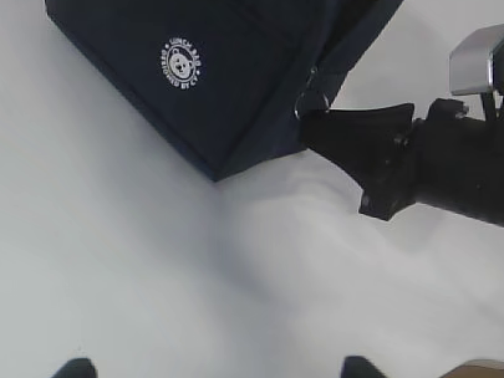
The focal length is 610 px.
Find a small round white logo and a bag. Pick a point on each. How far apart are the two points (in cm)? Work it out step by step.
Small round white logo: at (179, 60), depth ≈ 40.4 cm
Bag: at (224, 51), depth ≈ 37.5 cm
Offset across the image ≈ 2.9 cm
Depth offset = 40.4 - 37.5 = 2.9 cm
Total distance = sqrt(offset across the image^2 + depth offset^2) = sqrt(2.9^2 + 2.9^2) = 4.1 cm
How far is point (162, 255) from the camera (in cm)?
43.9
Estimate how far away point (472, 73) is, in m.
0.317
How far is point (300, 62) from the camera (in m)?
0.350
